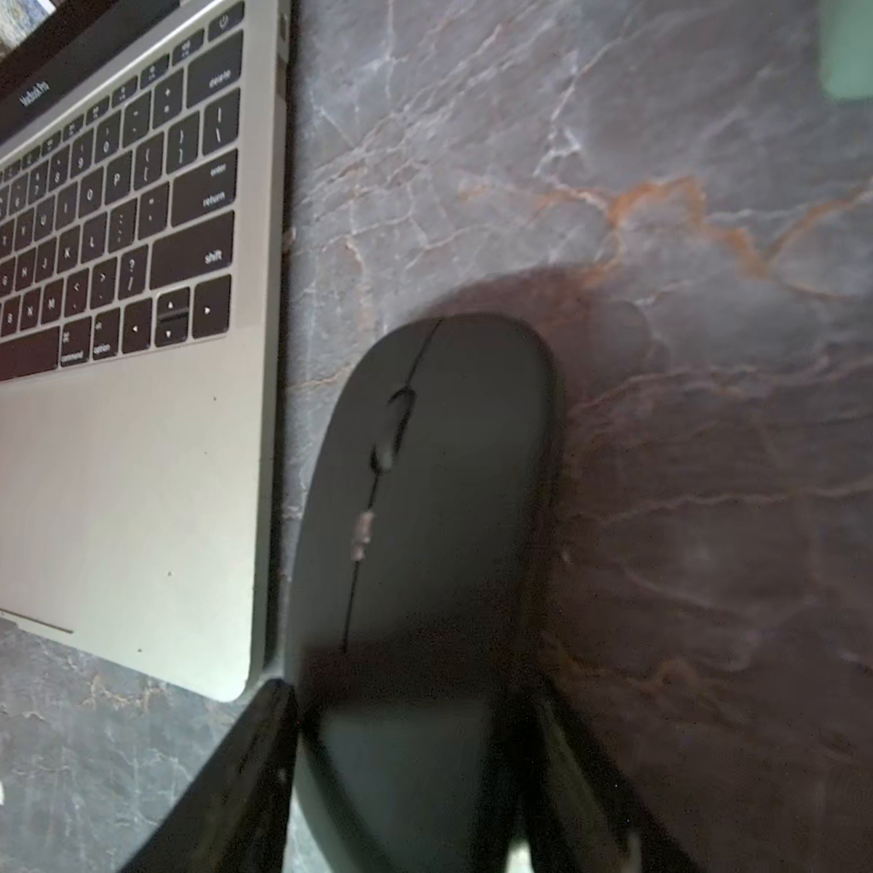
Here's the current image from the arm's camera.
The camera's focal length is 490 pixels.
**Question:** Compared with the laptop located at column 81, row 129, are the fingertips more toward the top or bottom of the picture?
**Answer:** bottom

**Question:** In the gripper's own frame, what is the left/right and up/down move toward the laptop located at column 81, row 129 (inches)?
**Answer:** 5.3 to the left / 3.9 up

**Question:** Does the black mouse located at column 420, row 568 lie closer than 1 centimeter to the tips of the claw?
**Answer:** nope

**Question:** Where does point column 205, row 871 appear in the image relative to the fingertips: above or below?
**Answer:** below

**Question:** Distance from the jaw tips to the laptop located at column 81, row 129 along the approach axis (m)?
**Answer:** 0.169

